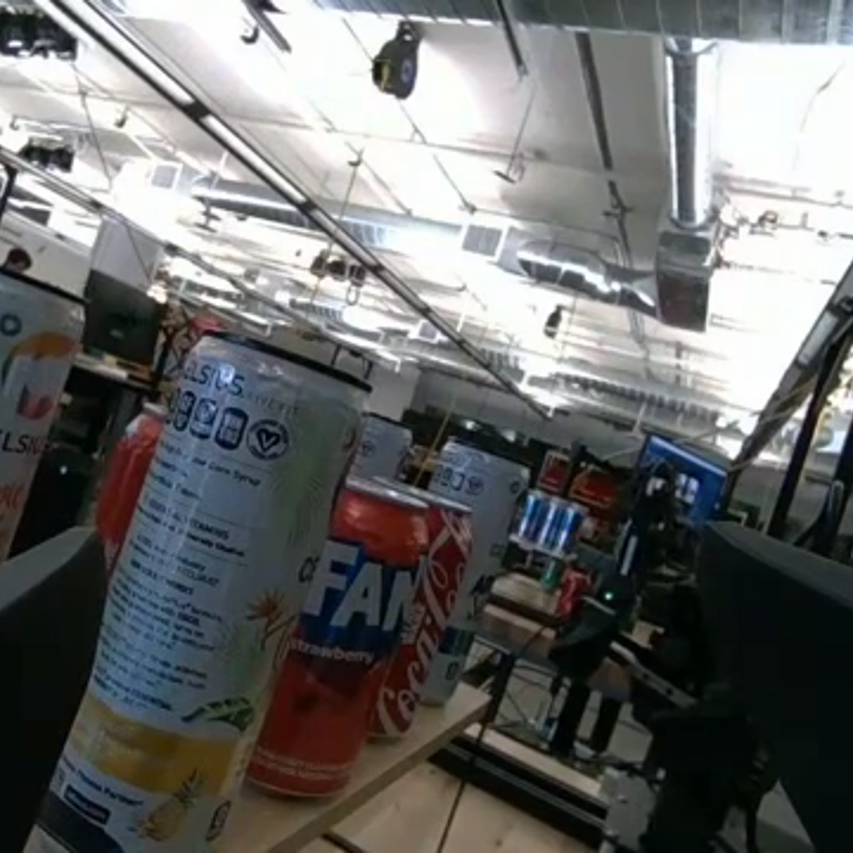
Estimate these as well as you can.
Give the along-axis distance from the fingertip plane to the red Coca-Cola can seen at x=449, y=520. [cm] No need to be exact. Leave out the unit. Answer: 24
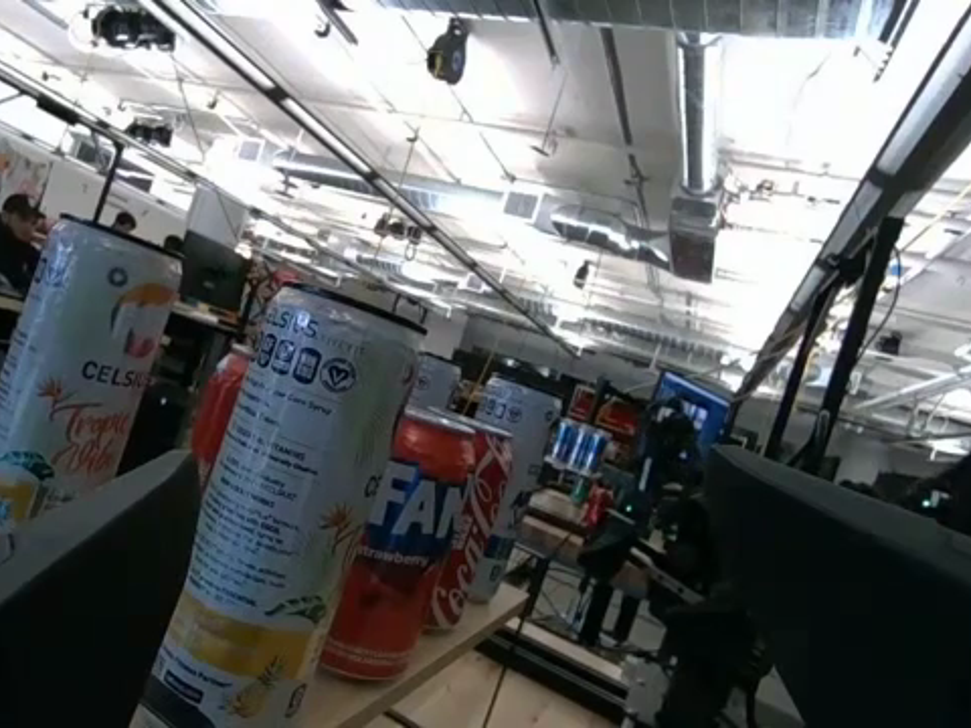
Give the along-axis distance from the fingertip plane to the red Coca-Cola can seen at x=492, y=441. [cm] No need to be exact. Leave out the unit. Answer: 24
